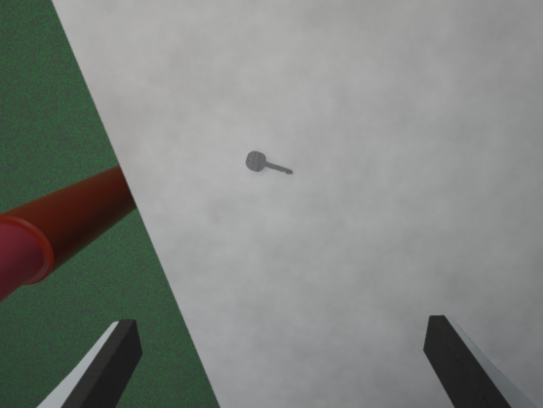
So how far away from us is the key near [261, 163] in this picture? ~357 millimetres.
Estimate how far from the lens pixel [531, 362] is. ~437 millimetres.
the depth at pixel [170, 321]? ~1424 millimetres.
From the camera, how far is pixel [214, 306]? ~420 millimetres.
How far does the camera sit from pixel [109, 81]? ~339 millimetres.
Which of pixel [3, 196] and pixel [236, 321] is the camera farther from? Pixel [3, 196].
